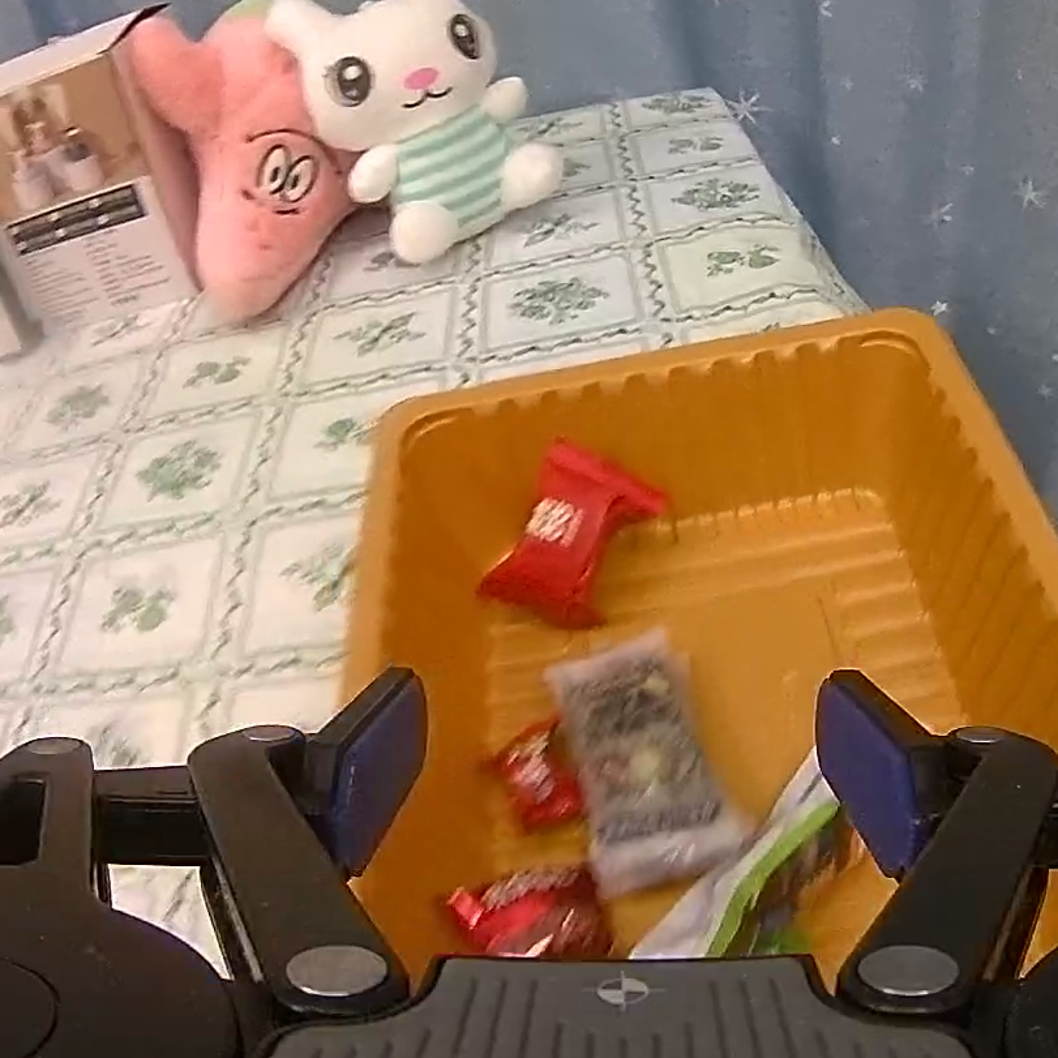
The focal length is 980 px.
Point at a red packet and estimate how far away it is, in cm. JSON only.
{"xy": [583, 492], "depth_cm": 35.4}
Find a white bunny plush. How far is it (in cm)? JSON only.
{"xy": [395, 75], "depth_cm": 51.9}
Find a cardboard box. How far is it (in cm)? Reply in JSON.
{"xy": [84, 180], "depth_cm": 54.9}
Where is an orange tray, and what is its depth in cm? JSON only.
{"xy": [859, 517], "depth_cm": 37.4}
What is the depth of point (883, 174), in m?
0.815
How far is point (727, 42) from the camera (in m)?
0.745
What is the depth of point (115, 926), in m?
0.057
